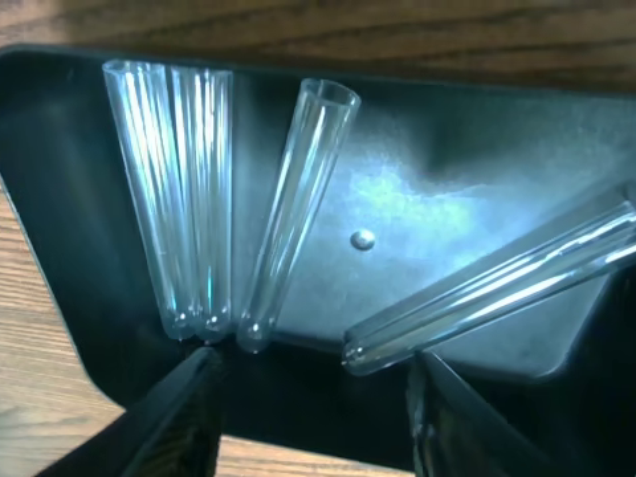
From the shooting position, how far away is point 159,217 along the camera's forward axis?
6.17 inches

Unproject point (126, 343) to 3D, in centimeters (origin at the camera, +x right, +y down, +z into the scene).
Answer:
(-7.3, 4.0, 16.4)

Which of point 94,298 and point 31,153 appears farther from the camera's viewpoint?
point 94,298

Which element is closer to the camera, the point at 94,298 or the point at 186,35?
the point at 186,35

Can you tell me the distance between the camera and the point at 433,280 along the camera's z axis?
6.09 inches

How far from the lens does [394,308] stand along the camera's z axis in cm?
16.5

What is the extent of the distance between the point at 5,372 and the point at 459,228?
0.882ft

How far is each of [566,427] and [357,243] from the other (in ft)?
0.325

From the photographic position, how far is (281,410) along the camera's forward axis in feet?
0.522

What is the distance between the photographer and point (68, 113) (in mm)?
123

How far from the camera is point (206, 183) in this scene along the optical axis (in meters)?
0.149

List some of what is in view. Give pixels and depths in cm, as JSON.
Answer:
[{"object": "tray", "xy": [51, 199], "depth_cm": 12.3}, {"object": "leaning tube", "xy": [296, 199], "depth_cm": 14.7}, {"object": "twin tubes", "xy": [187, 199], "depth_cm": 15.3}, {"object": "slanting tube", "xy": [502, 286], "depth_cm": 15.0}]

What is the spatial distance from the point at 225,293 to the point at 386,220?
7.3 centimetres

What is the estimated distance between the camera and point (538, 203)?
0.132 meters

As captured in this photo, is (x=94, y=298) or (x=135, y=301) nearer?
(x=94, y=298)

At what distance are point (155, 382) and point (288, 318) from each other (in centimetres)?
5.7

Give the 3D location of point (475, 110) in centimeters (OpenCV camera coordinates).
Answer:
(4.4, -3.6, 12.1)

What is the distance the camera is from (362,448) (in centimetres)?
14.7
